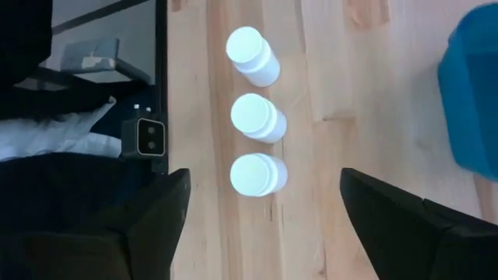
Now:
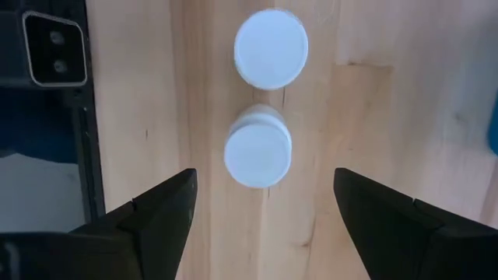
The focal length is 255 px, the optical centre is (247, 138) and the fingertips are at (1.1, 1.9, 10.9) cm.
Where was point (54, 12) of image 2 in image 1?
[152, 118]
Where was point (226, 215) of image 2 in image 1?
[252, 246]
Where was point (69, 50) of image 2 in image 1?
[156, 136]
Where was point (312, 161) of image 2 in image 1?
[311, 193]
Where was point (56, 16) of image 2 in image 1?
[152, 120]
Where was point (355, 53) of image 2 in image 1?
[325, 112]
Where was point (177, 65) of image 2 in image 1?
[214, 137]
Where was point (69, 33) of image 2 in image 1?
[157, 128]
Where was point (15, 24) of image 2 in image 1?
[134, 125]
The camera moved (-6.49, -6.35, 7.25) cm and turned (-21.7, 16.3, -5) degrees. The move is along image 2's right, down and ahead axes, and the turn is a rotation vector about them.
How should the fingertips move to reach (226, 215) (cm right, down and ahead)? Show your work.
Match in image 1: (252, 246)
Lens distortion: small
Without the rotation = (252, 246) rotated by (21.7, -16.3, 5) degrees = (175, 142)
Shift in y = 142 − 215 = -73 px
Pixels from centre = 142 − 138 = 4 px
Depth = (focal length × move down − pixels from centre × move ahead) / shift = (255 × (-6.35) − 4 × 7.25) / (-73) = (-1619.25 − 29) / (-73) = -1648.25 / (-73) = 22.6 cm
Right of the camera = (x − centre x) × depth / focal length = (226 − 247) × 22.6 / 255 = -1.9 cm
Down from the camera = (y − centre y) × depth / focal length = (215 − 138) × 22.6 / 255 = 6.8 cm
From the fingertips = (right, down, depth) − fingertips = (-1.9, 6.8, 22.6) − (1.1, 1.9, 10.9) = (-3.0, 4.9, 11.7) cm
Would the fingertips close on that exact spot? no
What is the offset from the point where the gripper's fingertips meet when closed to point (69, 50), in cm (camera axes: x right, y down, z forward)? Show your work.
Match in image 1: (156, 136)
Lens distortion: small
Without the rotation = (156, 136) rotated by (21.7, -16.3, 5) degrees = (53, 10)
Shift in y = 10 − 50 = -40 px
Pixels from centre = 10 − 138 = -128 px
Depth = (focal length × move down − pixels from centre × move ahead) / shift = (255 × (-6.35) − (-128) × 7.25) / (-40) = (-1619.25 − (-928)) / (-40) = -691.25 / (-40) = 17.3 cm
Right of the camera ≈ -12.2 cm
Down from the camera ≈ -6.1 cm
From the fingertips = (right, down, depth) − fingertips = (-12.2, -6.1, 17.3) − (1.1, 1.9, 10.9) = (-13.3, -8.0, 6.4) cm
Would the fingertips close on that exact spot? no
